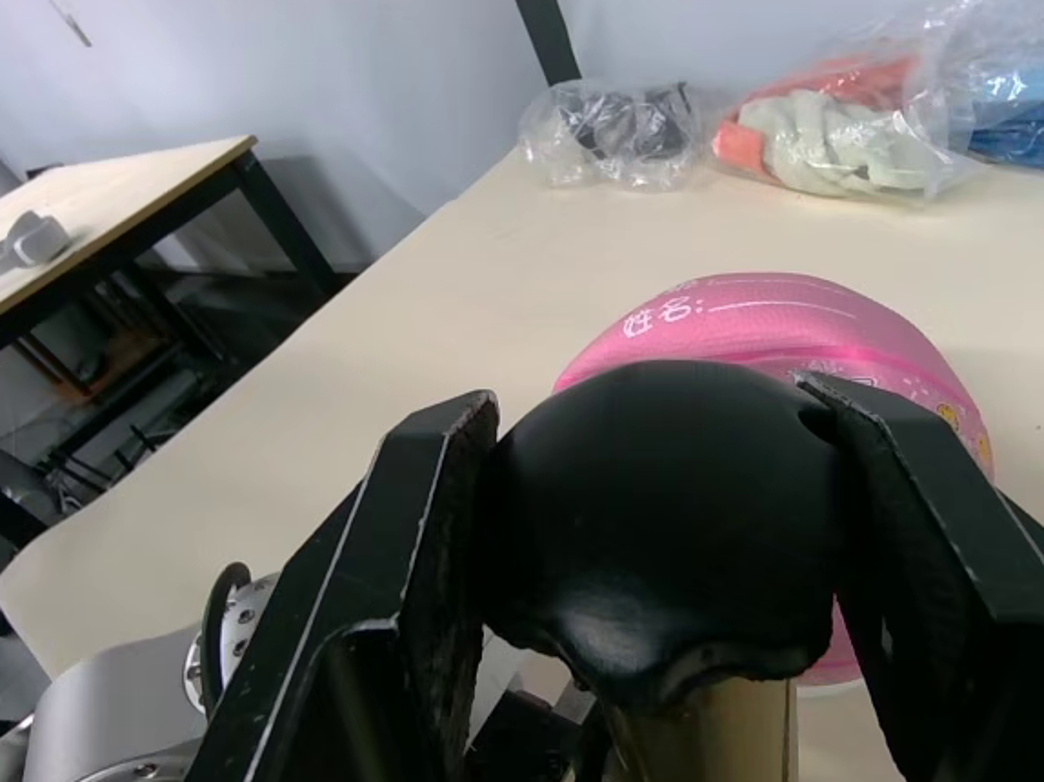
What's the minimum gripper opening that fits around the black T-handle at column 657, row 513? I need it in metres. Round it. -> Around 0.04 metres across.
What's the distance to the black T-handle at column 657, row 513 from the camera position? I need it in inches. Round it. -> 3 inches or so.
